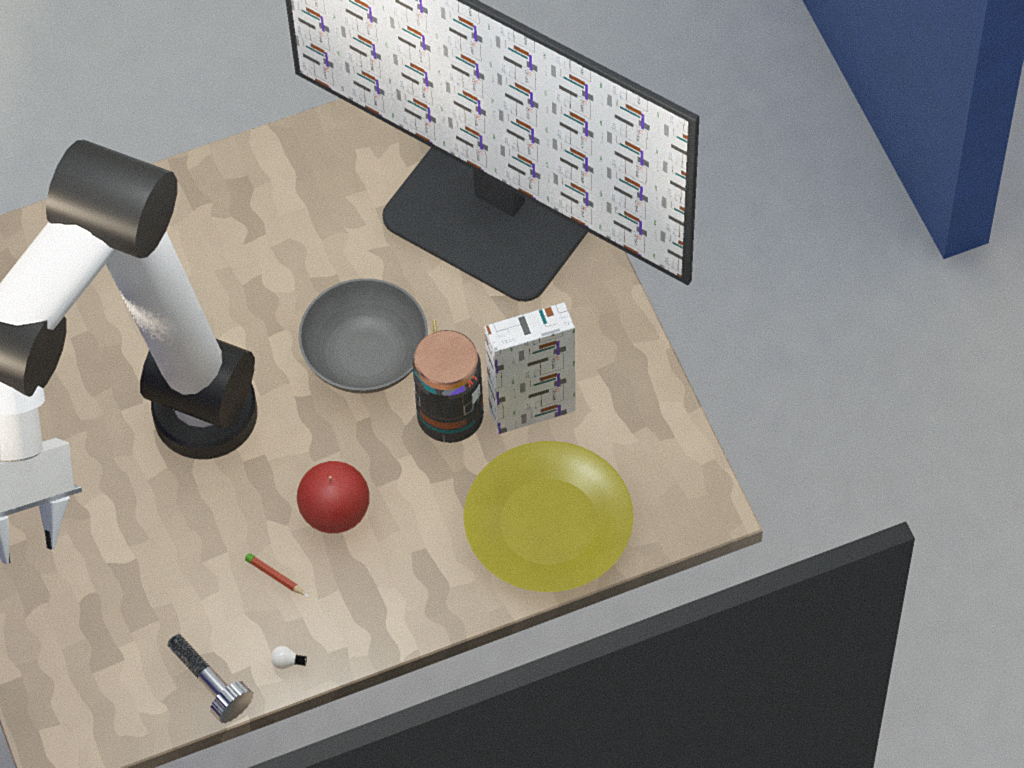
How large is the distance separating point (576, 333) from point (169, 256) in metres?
0.631

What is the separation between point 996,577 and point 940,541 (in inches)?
3.68

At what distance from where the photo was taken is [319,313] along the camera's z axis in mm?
3927

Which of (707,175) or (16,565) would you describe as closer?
(16,565)

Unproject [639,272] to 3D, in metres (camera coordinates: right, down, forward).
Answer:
(0.187, -0.163, 5.004)

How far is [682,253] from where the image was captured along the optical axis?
12.533ft

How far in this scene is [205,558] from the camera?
381.1cm

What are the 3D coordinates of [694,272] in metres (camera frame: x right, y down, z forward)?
(0.267, -0.163, 5.002)

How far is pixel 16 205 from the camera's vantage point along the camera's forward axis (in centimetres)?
508.4

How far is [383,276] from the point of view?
13.077 ft

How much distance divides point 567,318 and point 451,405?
171 mm

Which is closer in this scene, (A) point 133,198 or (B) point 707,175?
(A) point 133,198

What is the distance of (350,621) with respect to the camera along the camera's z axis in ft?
12.364

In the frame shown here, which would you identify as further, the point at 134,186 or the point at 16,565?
the point at 16,565

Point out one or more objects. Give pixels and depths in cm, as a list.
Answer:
- bulb (286, 658): 372.4 cm
- monitor (508, 138): 384.5 cm

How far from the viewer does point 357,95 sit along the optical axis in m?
3.976

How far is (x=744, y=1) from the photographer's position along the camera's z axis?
523.8 centimetres

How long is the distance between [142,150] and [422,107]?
4.274 feet
